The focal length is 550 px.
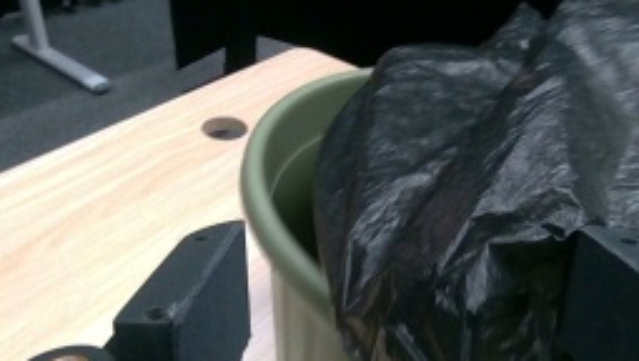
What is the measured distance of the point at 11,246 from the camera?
44.8cm

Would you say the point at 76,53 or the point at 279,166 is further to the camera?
the point at 76,53

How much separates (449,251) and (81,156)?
520 millimetres

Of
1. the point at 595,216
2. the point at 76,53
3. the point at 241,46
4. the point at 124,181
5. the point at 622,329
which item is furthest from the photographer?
the point at 76,53

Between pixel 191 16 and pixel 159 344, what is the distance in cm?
176.8

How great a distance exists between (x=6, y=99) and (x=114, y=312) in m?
1.774

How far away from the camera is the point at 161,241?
469 millimetres

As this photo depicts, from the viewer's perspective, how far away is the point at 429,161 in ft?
0.557

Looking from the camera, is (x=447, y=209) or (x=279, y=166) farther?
(x=279, y=166)

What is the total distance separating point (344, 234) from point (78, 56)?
230.3 centimetres

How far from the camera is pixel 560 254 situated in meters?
0.095

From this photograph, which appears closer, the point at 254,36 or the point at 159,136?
the point at 159,136

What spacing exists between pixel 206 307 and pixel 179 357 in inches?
0.47

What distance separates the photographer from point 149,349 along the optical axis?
7.1 cm

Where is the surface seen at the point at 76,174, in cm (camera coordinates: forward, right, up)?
(53.2, -22.8, 0.5)

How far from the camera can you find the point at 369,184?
0.546 ft

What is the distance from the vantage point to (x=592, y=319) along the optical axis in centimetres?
8.5

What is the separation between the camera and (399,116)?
19.1 centimetres

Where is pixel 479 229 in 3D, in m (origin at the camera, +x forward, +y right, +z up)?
(0.105, 0.032, -0.010)

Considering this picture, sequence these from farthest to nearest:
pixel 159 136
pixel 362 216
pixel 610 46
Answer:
pixel 159 136
pixel 610 46
pixel 362 216

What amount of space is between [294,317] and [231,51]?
1813 millimetres

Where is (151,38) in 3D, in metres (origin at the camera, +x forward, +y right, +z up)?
(2.399, -0.701, 0.591)

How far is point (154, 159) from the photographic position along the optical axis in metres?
0.562
